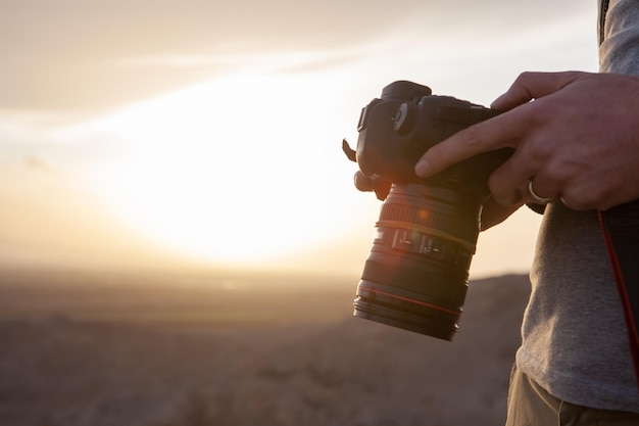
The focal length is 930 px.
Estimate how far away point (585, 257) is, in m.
0.596
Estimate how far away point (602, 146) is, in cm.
55.7
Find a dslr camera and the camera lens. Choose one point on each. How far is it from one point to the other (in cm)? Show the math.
Dslr camera: pixel (421, 209), depth: about 69.5 cm
Camera lens: pixel (421, 259), depth: about 69.4 cm
Gap across the image: about 3.7 cm
Depth gap = 69.5 - 69.4 = 0.1 cm
Total distance = sqrt(gap across the image^2 + depth gap^2) = sqrt(3.7^2 + 0.1^2) = 3.7 cm
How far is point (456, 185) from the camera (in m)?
0.677
